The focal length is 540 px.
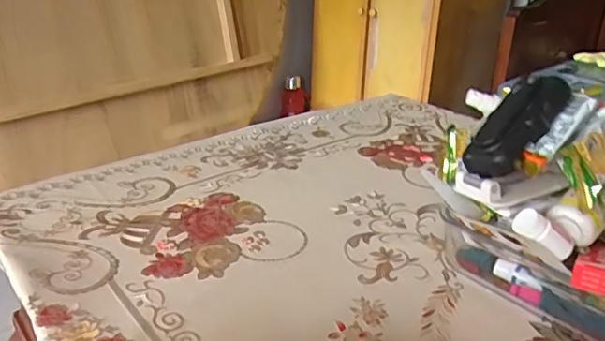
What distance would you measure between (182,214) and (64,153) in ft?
3.196

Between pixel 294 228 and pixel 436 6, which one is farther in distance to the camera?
pixel 436 6

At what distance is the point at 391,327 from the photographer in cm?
47.8

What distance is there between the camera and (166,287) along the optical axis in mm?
529

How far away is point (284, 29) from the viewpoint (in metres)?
1.871

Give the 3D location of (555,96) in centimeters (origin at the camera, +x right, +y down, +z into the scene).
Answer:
(21.4, -6.3, 45.3)

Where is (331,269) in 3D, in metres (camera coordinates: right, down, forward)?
(0.029, 0.101, 0.548)

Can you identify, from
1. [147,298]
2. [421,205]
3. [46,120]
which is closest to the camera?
[147,298]

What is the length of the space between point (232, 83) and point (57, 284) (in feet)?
4.365

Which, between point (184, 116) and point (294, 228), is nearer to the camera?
point (294, 228)

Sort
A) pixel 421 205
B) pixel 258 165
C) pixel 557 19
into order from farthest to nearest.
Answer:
pixel 557 19, pixel 258 165, pixel 421 205

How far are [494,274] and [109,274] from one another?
1.238 ft

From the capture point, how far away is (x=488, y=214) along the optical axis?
0.504 meters

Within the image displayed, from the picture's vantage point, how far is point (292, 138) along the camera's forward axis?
0.876 m

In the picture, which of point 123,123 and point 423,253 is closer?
point 423,253

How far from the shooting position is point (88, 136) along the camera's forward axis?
1.509 metres

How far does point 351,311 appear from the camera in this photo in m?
0.494

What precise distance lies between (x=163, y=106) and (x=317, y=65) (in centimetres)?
69.9

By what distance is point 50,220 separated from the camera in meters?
0.632

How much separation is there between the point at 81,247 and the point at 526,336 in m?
0.455

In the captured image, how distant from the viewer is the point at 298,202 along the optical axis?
67.4 centimetres

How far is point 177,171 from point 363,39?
1264mm

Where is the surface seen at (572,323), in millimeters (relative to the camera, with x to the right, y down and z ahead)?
(235, 133, 466)
